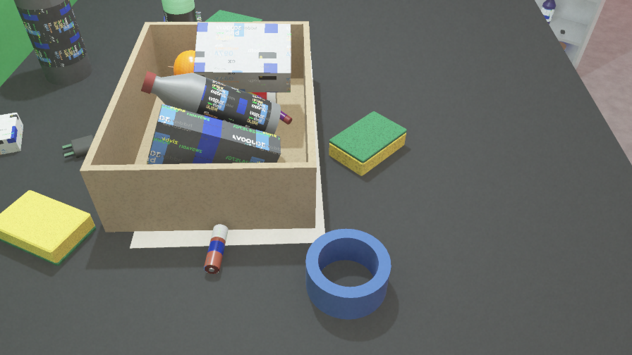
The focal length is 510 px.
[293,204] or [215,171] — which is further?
[293,204]

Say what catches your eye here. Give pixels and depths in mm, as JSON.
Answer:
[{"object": "sponge", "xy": [367, 142], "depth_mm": 825}, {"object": "bottle", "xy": [214, 100], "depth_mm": 725}, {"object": "battery", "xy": [216, 249], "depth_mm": 680}]

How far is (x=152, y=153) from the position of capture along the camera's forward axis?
26.40 inches

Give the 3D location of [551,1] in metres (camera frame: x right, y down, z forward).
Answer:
(1.145, -0.857, 2.466)

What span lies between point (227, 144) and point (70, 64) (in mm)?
494

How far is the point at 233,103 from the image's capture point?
2.414 ft

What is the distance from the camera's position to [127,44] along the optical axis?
1111 mm

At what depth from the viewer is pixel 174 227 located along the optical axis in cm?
72.4

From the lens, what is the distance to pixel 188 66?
2.834 feet

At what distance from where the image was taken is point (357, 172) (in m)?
0.82

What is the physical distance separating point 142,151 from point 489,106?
0.63 m

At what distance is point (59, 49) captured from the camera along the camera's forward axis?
944mm

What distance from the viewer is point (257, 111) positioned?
0.75m

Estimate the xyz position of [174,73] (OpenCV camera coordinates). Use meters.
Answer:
(-0.245, -0.180, 0.881)

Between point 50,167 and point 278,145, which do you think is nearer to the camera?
point 278,145

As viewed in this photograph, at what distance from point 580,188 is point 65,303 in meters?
0.77

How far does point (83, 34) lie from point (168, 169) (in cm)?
66.8
